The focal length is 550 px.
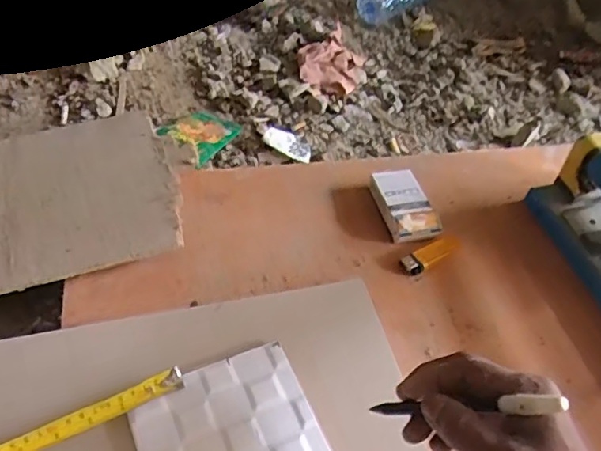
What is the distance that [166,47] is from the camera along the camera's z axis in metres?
0.868

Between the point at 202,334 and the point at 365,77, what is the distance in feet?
1.767

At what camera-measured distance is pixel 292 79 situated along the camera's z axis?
81.9 cm

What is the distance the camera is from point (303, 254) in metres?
0.587

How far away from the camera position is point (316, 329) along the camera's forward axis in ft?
1.685

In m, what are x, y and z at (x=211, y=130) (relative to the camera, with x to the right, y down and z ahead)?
(-0.119, -0.126, 0.732)

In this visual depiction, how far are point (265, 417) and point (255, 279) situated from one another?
148 millimetres

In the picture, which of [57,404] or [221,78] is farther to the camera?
[221,78]

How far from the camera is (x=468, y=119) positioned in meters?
0.811

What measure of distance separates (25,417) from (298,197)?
1.145ft

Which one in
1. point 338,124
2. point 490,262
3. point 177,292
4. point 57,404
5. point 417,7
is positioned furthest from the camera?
point 417,7

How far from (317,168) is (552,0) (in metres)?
0.652

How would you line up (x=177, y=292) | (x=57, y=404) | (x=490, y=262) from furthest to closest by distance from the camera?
(x=490, y=262), (x=177, y=292), (x=57, y=404)

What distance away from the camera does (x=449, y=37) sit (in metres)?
0.964

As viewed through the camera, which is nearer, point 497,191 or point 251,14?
point 497,191

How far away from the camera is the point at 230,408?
0.454 meters

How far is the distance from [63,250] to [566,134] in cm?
69.6

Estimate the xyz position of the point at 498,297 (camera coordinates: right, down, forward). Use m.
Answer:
(0.207, 0.075, 0.573)

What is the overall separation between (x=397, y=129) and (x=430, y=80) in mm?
139

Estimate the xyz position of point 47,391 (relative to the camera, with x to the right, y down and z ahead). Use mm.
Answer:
(-212, 139, 459)

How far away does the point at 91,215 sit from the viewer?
1.858 feet

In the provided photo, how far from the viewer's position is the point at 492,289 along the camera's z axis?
1.896ft

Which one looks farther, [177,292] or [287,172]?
[287,172]
